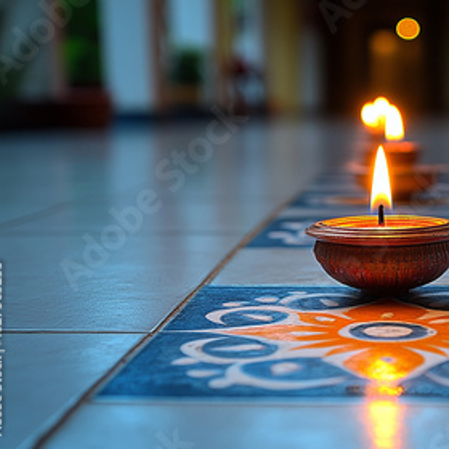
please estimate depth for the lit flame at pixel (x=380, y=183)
I'd say 0.741 m.

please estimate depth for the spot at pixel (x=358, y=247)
I'd say 0.724 m.

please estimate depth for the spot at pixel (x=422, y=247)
I'd say 0.723 m.

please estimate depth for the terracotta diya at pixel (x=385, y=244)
I'd say 0.712 m.

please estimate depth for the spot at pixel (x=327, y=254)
I'd say 0.738 m.

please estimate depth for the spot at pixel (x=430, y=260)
I'd say 0.726 m.

